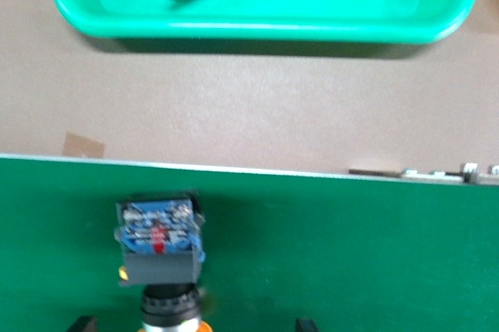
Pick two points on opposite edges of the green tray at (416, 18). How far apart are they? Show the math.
Physical size: about 24.0 cm
Opposite edges: (65, 18), (465, 18)
Size in the image = 465 - 65 = 400 px
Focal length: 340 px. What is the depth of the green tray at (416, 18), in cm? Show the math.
Depth = focal length * physical size / size in the image = 340 * 24.0 / 400 = 20.4 cm
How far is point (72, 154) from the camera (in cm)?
24.2
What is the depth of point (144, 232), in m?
0.152
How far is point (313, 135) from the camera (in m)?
0.235
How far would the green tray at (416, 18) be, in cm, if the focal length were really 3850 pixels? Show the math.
Depth = focal length * physical size / size in the image = 3850 * 24.0 / 400 = 231.0 cm
